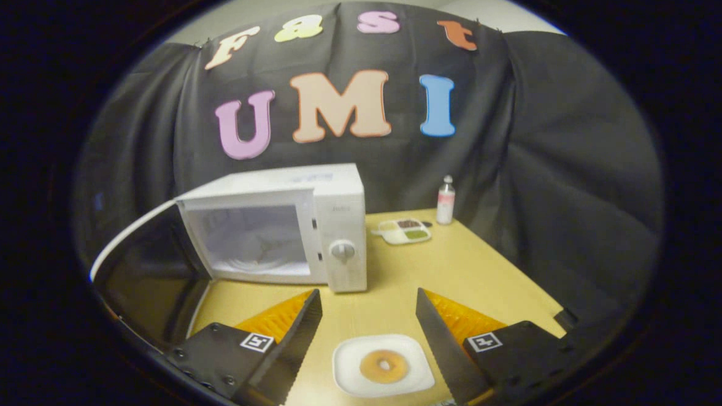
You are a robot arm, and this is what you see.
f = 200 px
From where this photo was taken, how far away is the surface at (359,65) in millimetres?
587

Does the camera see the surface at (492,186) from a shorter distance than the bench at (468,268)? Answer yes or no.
No.

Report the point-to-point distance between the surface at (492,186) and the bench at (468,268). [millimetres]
624

